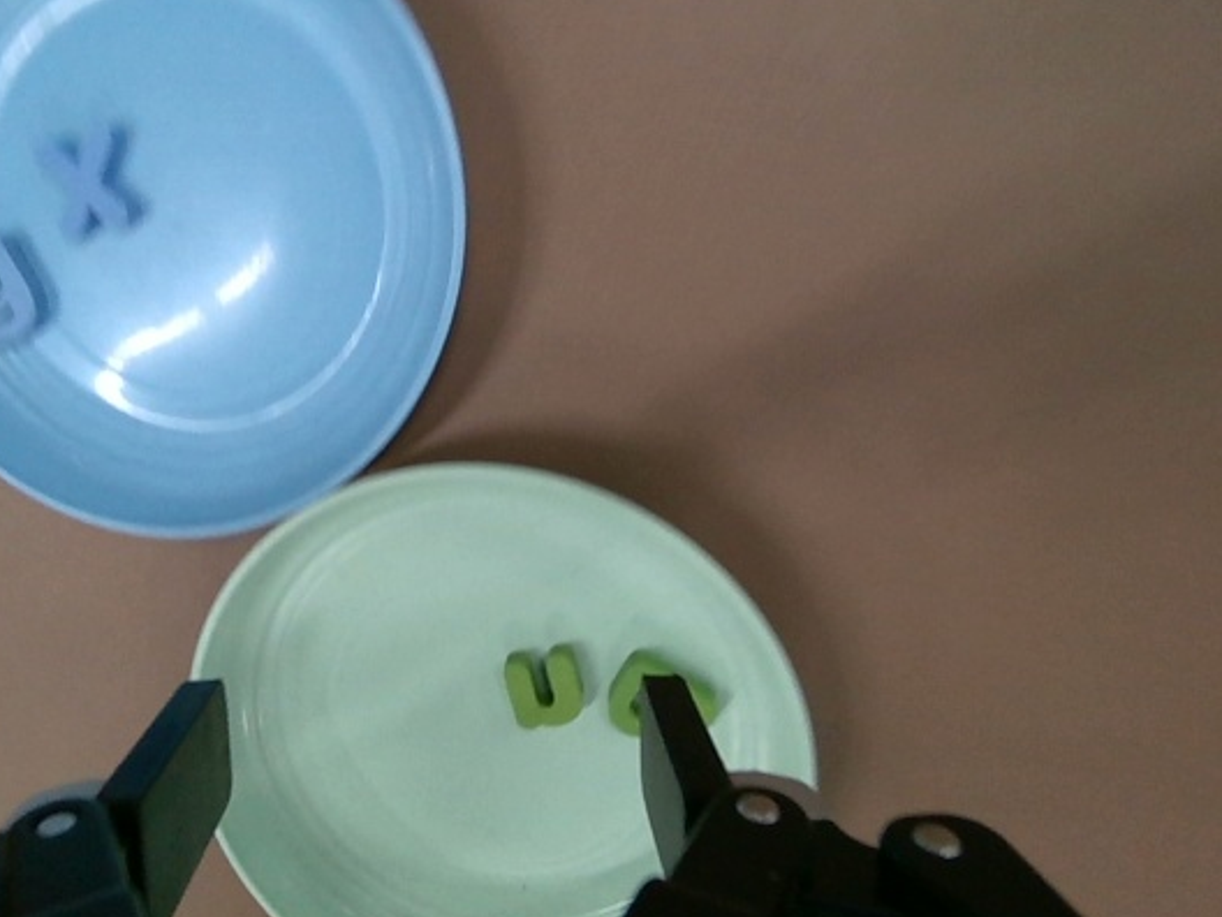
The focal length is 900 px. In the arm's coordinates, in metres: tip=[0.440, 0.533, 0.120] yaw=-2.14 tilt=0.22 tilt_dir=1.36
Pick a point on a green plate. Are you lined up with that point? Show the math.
Green plate: pixel (350, 675)
Where the gripper would land: (529, 505)
Offset right in the image ≈ -0.063 m
Offset up in the image ≈ -0.068 m
Image right, in the arm's axes = (cos(yaw), sin(yaw)) = (cos(-2.14), sin(-2.14)) = (-0.539, -0.842)
Image up, in the arm's axes = (-sin(yaw), cos(yaw)) = (0.842, -0.539)
Move = offset right · image right + offset up · image up = -0.063 · (-0.539, -0.842) + (-0.068) · (0.842, -0.539) = (-0.023, 0.090) m
Goal = tip + move = (0.440, 0.533) + (-0.023, 0.090) = (0.417, 0.623) m
Length of the move = √((-0.023)² + 0.090²) = 0.093 m
Lined up (within 0.02 m)? 0.093 ≥ 0.02, so no
